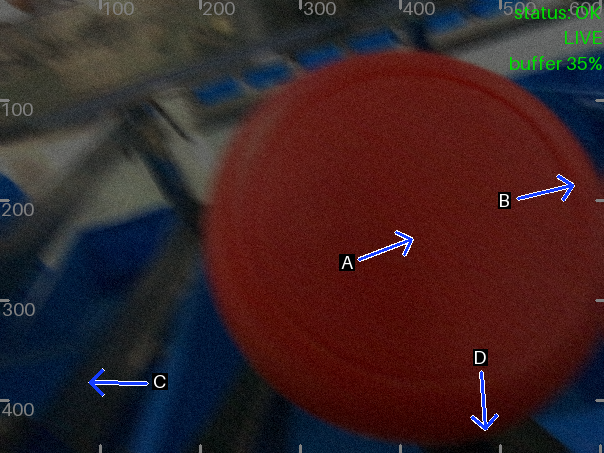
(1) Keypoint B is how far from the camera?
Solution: Roughly 6.7 centimeters.
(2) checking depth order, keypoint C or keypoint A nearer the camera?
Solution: Keypoint A.
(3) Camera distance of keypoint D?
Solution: Roughly 6.0 centimeters.
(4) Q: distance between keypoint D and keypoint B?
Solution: Roughly 4.4 centimeters.
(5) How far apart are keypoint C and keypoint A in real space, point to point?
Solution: Roughly 62.4 centimeters.
